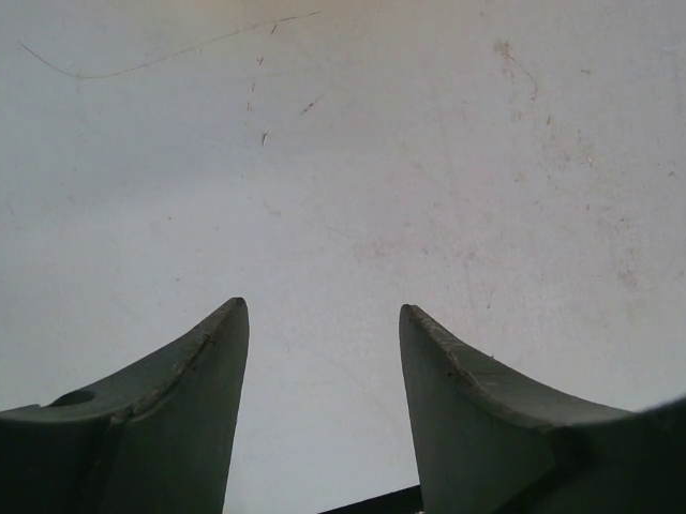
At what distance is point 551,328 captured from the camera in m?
0.313

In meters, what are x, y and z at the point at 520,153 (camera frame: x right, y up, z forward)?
(0.111, 0.065, 0.292)

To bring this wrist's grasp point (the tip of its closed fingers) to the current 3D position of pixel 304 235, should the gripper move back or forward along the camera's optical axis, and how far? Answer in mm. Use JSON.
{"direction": "forward", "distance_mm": 132}

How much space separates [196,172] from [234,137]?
30 mm

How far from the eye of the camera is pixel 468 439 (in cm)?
7.8

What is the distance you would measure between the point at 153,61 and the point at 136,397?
0.238 meters

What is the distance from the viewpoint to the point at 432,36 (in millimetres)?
274

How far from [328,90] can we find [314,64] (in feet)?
0.054

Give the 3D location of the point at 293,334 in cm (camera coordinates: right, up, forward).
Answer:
(-3.2, -4.9, 29.0)

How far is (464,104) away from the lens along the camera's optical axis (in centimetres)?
28.3

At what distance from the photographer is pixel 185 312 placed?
27.9 cm

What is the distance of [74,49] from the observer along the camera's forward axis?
0.819ft

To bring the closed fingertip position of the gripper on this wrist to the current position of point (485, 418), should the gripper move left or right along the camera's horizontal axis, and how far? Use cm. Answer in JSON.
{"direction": "right", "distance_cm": 2.9}

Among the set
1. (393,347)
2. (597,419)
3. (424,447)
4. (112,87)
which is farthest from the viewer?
(393,347)

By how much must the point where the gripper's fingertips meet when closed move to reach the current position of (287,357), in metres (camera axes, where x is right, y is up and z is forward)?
(-0.028, -0.046, 0.143)

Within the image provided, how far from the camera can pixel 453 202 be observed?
11.46 inches

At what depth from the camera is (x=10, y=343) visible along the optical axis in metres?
0.267

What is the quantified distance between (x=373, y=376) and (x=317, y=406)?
0.041 metres

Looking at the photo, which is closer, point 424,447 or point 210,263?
point 424,447

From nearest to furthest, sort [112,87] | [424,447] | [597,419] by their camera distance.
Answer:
[597,419]
[424,447]
[112,87]

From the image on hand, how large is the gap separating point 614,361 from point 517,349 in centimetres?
7.3

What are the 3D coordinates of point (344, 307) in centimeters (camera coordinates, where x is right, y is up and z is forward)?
(0.1, -3.2, 29.2)

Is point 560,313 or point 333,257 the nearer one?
point 333,257

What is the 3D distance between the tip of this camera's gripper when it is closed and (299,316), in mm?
142

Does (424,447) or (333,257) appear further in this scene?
(333,257)

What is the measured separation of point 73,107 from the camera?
25.4 cm

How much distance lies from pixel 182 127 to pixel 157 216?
0.177 ft
